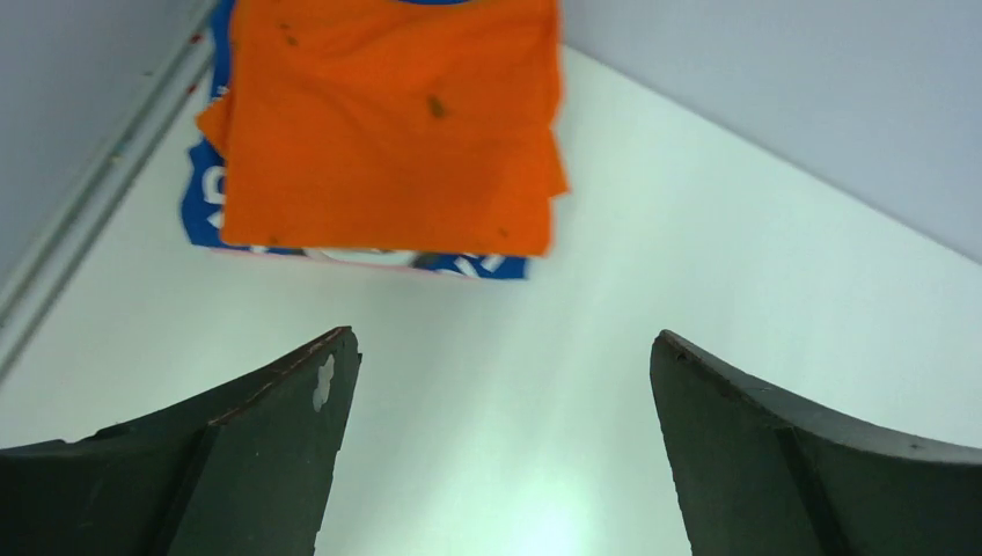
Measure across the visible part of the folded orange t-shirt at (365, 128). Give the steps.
Real size ≈ 24.8 cm
Opposite edges: (199, 128), (554, 128)
Size in the image = 554 − 199 = 355 px
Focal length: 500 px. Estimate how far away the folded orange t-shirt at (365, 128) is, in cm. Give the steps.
Distance = focal length × real size / size in the image = 500 × 24.8 / 355 = 34.9 cm
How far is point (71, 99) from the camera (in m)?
0.365
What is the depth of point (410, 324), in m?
0.396
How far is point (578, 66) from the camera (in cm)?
47.6
